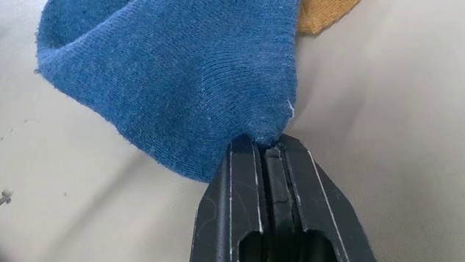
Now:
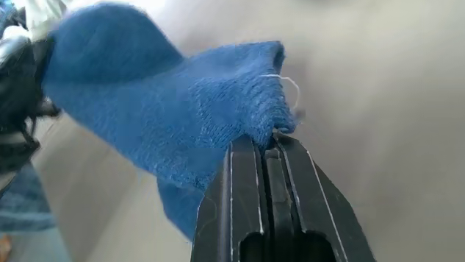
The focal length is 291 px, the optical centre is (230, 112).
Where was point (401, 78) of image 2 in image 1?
[125, 208]
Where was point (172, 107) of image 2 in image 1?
moved
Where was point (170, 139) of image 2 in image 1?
moved
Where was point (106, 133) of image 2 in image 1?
moved
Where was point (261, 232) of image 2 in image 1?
on the gripper
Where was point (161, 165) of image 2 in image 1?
moved
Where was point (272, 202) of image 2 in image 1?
on the gripper
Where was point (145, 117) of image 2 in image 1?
moved
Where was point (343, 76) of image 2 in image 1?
[76, 183]
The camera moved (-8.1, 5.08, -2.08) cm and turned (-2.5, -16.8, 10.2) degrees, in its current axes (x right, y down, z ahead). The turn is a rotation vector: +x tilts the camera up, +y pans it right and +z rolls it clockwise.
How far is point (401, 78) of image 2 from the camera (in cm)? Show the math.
In image 1: (125, 208)
Lens distortion: small
Without the rotation = (125, 208) rotated by (2.5, 16.8, -10.2) degrees = (231, 198)
Disparity in x = 231 - 401 = -170 px
Pixels from centre = 231 - 230 = 1 px
Depth = (focal length * move right - pixels from centre * move ahead) / disparity = (291 * (-8.1) - 1 * (-2.08)) / (-170) = (-2357.1 - (-2.08)) / (-170) = -2355.02 / (-170) = 13.9 cm
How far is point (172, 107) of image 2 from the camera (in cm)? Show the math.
In image 1: it moved, so can't triangulate
Depth ≈ 13.1 cm
